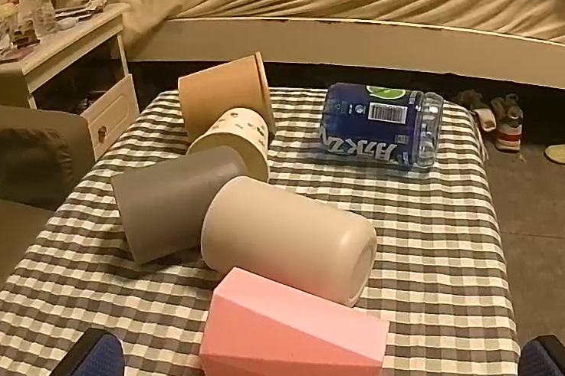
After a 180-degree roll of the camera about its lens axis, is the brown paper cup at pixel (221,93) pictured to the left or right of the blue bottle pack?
right
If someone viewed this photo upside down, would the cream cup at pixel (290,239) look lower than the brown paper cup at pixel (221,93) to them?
no
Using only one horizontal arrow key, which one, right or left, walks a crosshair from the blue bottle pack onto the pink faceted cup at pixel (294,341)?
left
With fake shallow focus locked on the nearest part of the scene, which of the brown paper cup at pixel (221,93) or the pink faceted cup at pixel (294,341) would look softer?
the brown paper cup
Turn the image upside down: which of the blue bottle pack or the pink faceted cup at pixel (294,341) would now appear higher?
the pink faceted cup
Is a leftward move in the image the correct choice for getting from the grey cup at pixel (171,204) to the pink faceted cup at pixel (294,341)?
no
